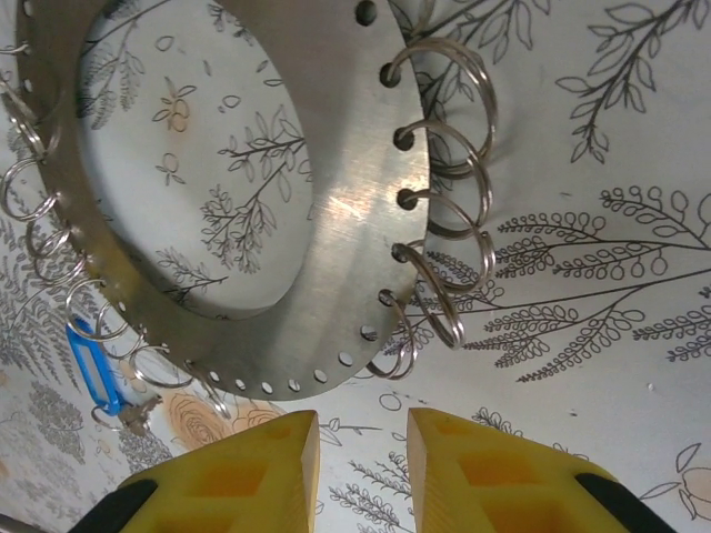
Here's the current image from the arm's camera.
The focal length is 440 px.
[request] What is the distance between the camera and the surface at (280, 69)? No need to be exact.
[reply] 9 centimeters from the camera.
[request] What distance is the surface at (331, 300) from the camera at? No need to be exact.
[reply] I'd say 11 centimeters.
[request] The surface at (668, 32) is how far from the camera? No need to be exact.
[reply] I'd estimate 6 centimeters.
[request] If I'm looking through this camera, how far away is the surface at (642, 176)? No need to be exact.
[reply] I'd say 7 centimeters.
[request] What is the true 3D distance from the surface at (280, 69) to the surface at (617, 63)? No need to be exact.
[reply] 6 centimeters
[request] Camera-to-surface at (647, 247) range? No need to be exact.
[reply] That's 7 centimeters.
